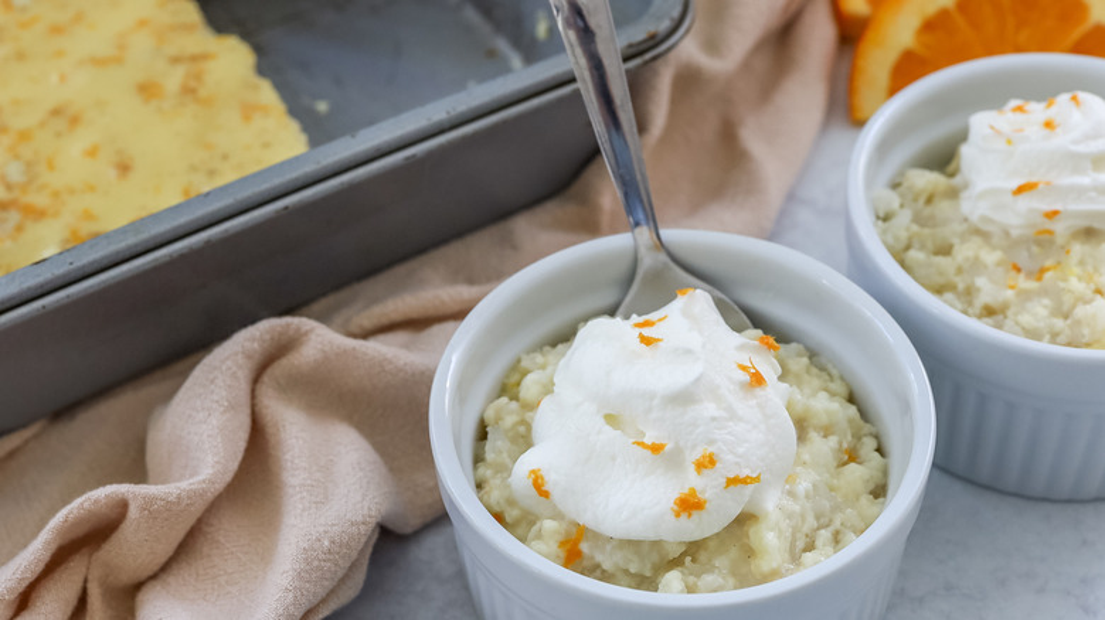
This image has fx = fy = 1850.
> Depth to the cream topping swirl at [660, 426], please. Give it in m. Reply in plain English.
The z-distance from the camera to the cream topping swirl at [660, 426] is 0.329 m.
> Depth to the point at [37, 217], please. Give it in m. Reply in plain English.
The z-distance from the camera to the point at [37, 217] is 0.414 m.
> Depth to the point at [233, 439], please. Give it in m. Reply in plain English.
The z-distance from the camera to the point at [233, 439] is 0.373 m.
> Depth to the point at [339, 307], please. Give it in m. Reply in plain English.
The z-distance from the camera to the point at [339, 307] is 0.417 m.
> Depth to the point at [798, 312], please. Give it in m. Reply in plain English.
The z-distance from the camera to the point at [798, 312] is 0.367 m.
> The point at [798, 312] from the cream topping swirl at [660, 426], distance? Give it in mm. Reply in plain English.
In the real scene, the point at [798, 312] and the cream topping swirl at [660, 426] are separated by 52 mm, point to point.
